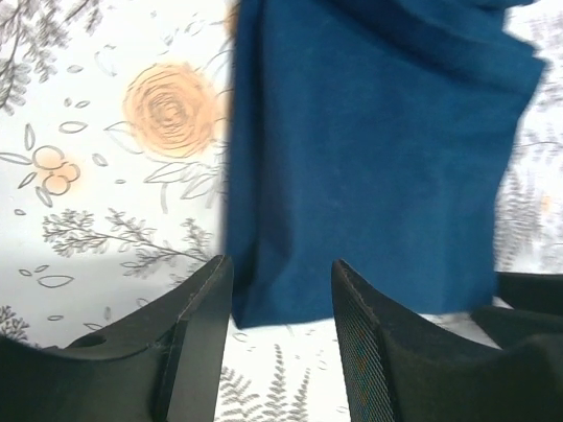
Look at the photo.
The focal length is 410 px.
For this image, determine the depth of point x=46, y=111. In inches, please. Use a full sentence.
Seen from the camera, point x=46, y=111 lies at a depth of 5.8in.

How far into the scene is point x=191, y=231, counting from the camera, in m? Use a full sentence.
In this image, the depth of point x=191, y=231 is roughly 0.181m.

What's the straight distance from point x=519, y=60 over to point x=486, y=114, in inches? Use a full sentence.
A string stretched from point x=519, y=60 to point x=486, y=114 would measure 1.5in.

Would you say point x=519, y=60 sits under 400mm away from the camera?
Yep.

